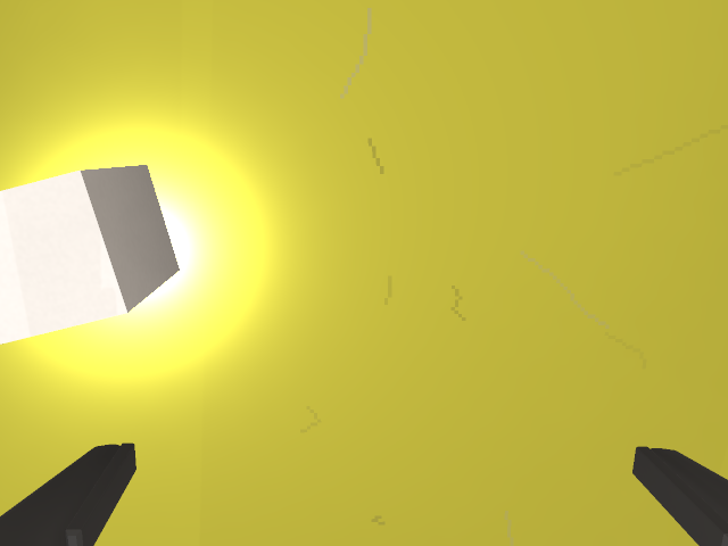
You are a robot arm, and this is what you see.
Q: How far from the camera would you say the block near (32, 258) is? A rough figure will do.
A: The range from the camera to the block near (32, 258) is 7 cm.
Q: Depth estimate for the spot at (182, 251), please. A rough figure will do.
A: Seen from the camera, the spot at (182, 251) lies at a depth of 10 cm.
Q: From the camera's point of view, is the spot at (477, 192) more than 5.3 cm away?
A: yes
Q: I'd like the distance from the camera to the spot at (714, 142). A rough figure will do.
A: Along the camera's viewing axis, the spot at (714, 142) is 10 cm out.
Q: Distance from camera to the spot at (314, 373): does it exceed 5.3 cm?
A: yes
Q: Now find how far the spot at (314, 373) is from the spot at (338, 518). A rough figure will do.
A: A string stretched from the spot at (338, 518) to the spot at (314, 373) would measure 3 cm.
